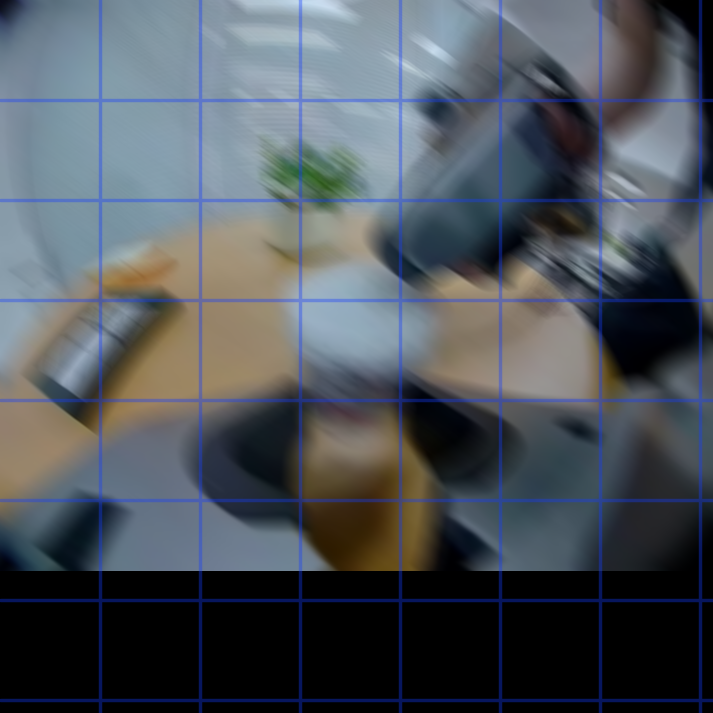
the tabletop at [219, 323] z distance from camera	15.3 centimetres
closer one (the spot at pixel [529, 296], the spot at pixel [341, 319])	the spot at pixel [341, 319]
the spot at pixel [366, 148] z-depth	81.0 centimetres
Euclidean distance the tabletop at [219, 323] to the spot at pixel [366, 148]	97.7 centimetres
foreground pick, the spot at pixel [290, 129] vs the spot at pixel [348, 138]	the spot at pixel [290, 129]
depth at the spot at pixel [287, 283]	22.3 centimetres
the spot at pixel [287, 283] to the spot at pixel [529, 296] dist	33.4 centimetres
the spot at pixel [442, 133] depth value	9.9 centimetres
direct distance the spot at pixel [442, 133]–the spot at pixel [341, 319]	13.1 centimetres
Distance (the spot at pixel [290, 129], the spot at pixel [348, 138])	26.3 centimetres
